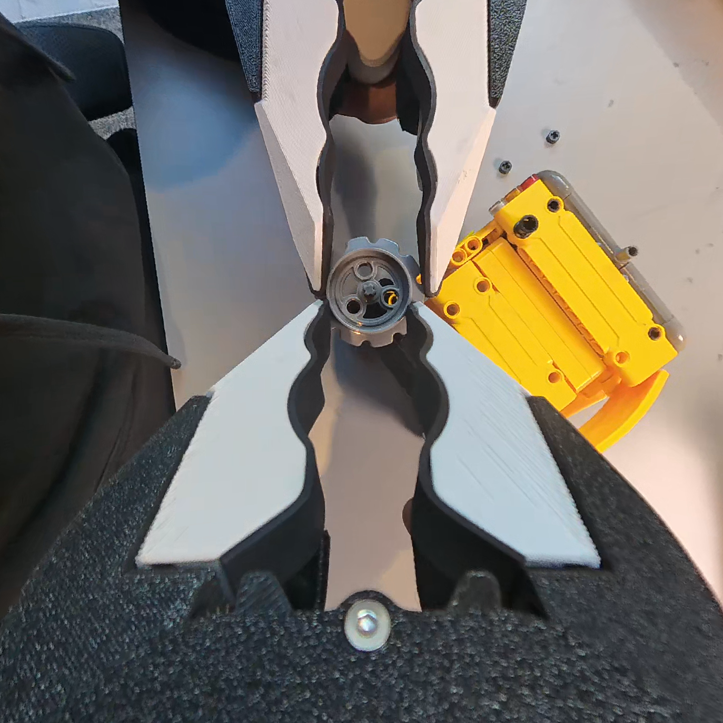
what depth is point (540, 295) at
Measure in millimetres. That's 173 mm.
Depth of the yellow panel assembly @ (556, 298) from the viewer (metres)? Somewhere near 0.17 m.
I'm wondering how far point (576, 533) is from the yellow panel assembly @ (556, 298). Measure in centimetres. Straight line: 13 cm.
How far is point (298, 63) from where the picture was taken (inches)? Point (298, 63) sits about 5 in away.
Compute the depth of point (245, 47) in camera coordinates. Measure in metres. Close to 0.13 m.
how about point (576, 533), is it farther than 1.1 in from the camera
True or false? true
